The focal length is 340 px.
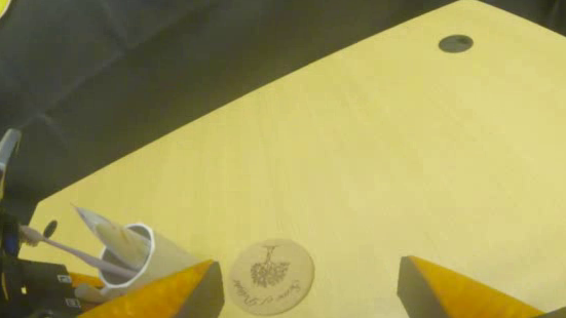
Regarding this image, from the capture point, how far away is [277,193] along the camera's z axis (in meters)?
0.374

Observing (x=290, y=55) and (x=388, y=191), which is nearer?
(x=388, y=191)

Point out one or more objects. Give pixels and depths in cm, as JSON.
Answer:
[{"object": "coaster", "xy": [272, 275], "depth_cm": 29.0}]

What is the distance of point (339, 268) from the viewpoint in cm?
26.9

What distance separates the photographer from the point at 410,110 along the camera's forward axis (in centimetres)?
36.7

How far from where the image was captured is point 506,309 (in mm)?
88

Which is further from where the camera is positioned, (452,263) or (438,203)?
(438,203)

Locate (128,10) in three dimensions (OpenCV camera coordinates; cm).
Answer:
(-29.0, -29.8, 50.2)

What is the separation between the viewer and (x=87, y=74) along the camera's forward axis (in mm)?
579

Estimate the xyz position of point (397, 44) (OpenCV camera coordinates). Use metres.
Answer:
(0.186, -0.211, 0.487)

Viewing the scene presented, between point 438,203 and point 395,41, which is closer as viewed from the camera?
point 438,203

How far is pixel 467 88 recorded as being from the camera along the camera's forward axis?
1.115ft

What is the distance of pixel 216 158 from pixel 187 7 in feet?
1.006

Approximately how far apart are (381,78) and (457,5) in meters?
0.271

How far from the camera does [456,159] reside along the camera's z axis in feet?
0.936

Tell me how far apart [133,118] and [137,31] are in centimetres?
21.6

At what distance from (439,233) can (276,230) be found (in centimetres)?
16.0

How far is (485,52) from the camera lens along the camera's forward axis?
1.201ft
